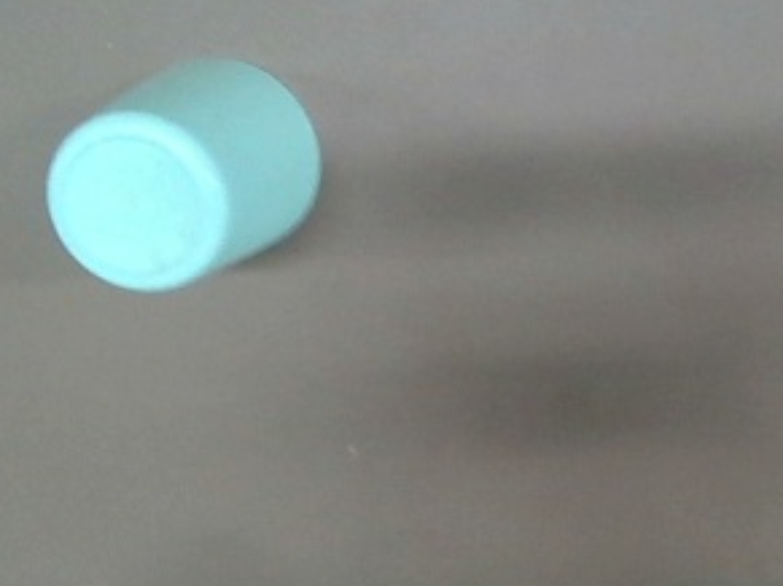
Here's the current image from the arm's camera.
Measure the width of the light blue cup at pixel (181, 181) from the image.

6.3 cm

